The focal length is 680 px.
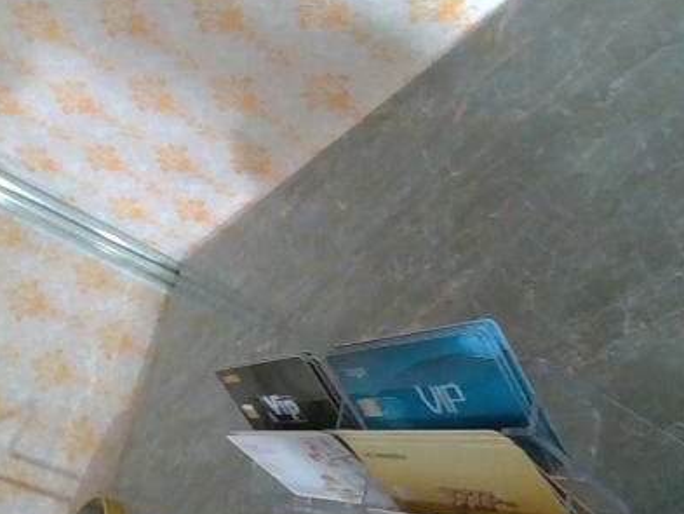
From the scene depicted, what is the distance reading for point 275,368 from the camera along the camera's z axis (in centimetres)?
30.3

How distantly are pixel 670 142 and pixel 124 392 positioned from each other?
746 millimetres

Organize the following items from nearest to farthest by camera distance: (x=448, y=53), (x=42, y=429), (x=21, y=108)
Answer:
(x=448, y=53)
(x=21, y=108)
(x=42, y=429)

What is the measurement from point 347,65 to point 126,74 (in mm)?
229

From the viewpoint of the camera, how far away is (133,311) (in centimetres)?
93.4

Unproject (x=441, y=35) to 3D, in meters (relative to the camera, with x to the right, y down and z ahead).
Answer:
(0.081, -0.182, 0.579)

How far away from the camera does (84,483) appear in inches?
31.81

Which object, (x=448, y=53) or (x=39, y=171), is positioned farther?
(x=39, y=171)

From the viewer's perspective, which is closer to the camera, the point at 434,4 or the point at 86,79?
the point at 434,4

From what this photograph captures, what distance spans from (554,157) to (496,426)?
0.728 feet

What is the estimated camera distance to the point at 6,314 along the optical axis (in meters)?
0.826

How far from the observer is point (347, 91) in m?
0.647

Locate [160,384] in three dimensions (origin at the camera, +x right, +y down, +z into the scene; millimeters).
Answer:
(-208, 146, 763)

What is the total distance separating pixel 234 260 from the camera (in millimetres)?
759

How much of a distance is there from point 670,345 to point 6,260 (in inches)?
31.43

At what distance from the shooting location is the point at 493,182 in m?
0.439

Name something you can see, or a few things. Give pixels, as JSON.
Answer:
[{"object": "clear acrylic tray", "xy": [648, 469]}]

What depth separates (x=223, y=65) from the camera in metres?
0.650
